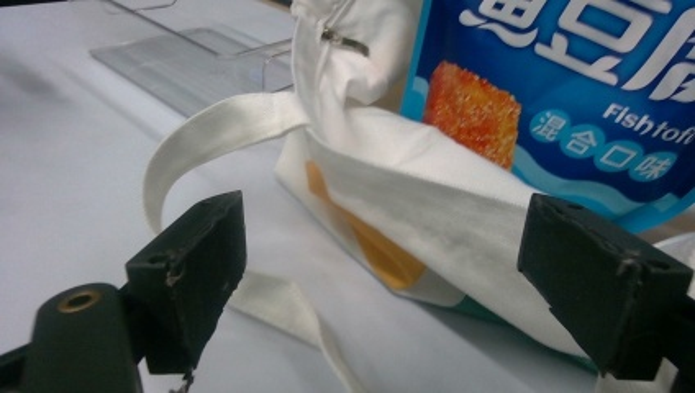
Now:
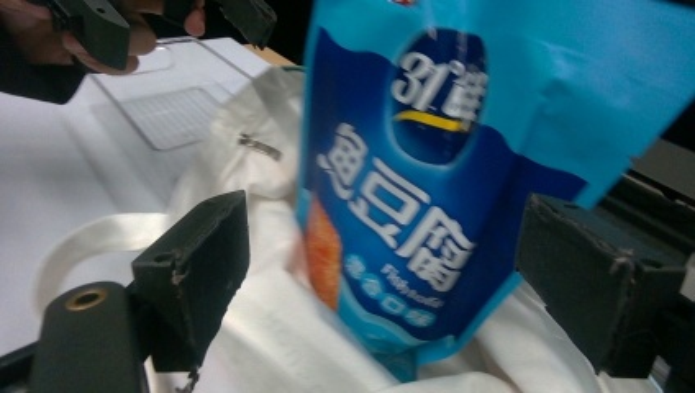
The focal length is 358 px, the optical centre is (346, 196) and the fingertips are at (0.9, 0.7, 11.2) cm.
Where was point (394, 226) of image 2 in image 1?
[611, 58]
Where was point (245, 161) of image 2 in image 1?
[331, 60]
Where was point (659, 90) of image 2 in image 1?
out of view
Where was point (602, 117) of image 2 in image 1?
out of view
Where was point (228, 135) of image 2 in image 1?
[312, 26]
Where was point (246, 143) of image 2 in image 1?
[331, 37]
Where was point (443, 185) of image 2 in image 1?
out of view
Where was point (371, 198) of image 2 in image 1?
[574, 29]
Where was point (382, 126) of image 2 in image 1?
out of view
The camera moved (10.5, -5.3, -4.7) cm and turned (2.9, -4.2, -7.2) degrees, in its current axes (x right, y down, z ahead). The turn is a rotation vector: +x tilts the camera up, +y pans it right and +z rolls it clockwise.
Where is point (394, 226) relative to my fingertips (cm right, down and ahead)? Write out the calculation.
Same point in image 1: (611, 58)
Lens distortion: small
Without the rotation = (611, 58) rotated by (-2.9, 4.2, 7.2) degrees = (664, 108)
Disparity in x = 664 − 394 = 270 px
Pixels from centre = 664 − 346 = 318 px
Depth = (focal length × move right − pixels from centre × move ahead) ÷ disparity = (358 × 10.5 − 318 × (-4.7)) ÷ 270 = (3759 − (-1494.6)) ÷ 270 = 5253.6 ÷ 270 = 19.5 cm
Right of the camera = (x − centre x) × depth ÷ focal length = (394 − 346) × 19.5 ÷ 358 = 2.6 cm
Down from the camera = (y − centre y) × depth ÷ focal length = (226 − 196) × 19.5 ÷ 358 = 1.6 cm
Offset = (right, down, depth) − fingertips = (2.6, 1.6, 19.5) − (0.9, 0.7, 11.2) = (1.7, 0.9, 8.3) cm
Would closing now pinch that exact spot? no
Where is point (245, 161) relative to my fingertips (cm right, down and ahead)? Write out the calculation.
Same point in image 1: (331, 60)
Lens distortion: small
Without the rotation = (331, 60) rotated by (-2.9, 4.2, 7.2) degrees = (373, 81)
Disparity in x = 373 − 245 = 128 px
Pixels from centre = 373 − 346 = 27 px
Depth = (focal length × move right − pixels from centre × move ahead) ÷ disparity = (358 × 10.5 − 27 × (-4.7)) ÷ 128 = (3759 − (-126.9)) ÷ 128 = 3885.9 ÷ 128 = 30.4 cm
Right of the camera = (x − centre x) × depth ÷ focal length = (245 − 346) × 30.4 ÷ 358 = -8.6 cm
Down from the camera = (y − centre y) × depth ÷ focal length = (161 − 196) × 30.4 ÷ 358 = -3.0 cm
Offset = (right, down, depth) − fingertips = (-8.6, -3.0, 30.4) − (0.9, 0.7, 11.2) = (-9.5, -3.7, 19.2) cm
Would closing now pinch that exact spot? no
